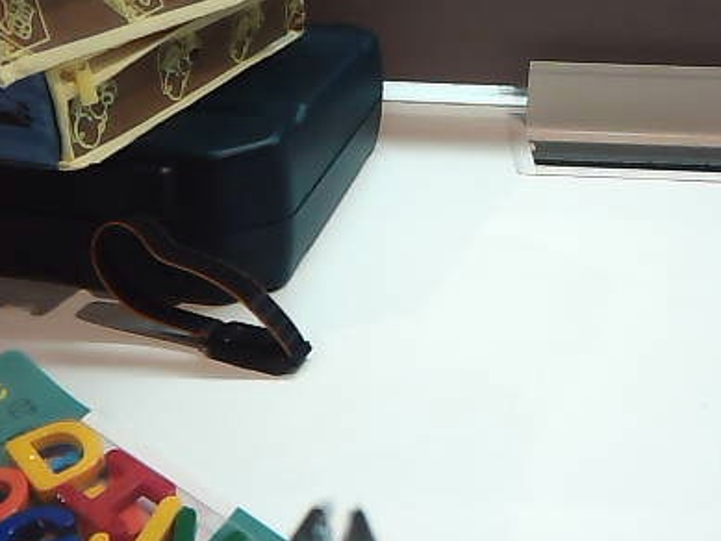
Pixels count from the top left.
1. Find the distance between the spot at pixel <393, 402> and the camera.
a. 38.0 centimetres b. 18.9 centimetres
a
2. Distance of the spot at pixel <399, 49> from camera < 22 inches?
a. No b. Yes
a
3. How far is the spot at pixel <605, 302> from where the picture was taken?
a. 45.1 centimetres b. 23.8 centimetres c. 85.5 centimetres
a
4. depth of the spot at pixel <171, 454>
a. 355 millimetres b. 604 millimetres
a
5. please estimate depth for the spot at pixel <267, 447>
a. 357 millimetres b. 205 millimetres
a
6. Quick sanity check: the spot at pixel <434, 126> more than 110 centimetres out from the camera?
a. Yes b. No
b
